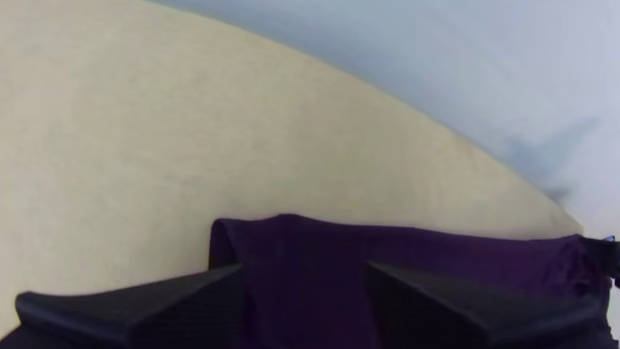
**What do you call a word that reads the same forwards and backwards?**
It is called a palindrome.

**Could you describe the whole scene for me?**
A dark purple piece of fabric lies on a pale, wood-toned surface with a curved edge. Two black gripper fingers reach in from the bottom of the view. Beyond the edge of the surface is a blurry, pale bluish-grey area with a faint shadow.

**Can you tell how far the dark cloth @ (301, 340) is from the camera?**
Depth: 16.3 centimeters.

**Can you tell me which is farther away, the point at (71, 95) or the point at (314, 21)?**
I'd go with the point at (314, 21).

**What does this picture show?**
It shows a robot gripper's black fingers over dark purple fabric on a light tan surface.

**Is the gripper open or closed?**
The gripper is open, with a gap between its two fingers.

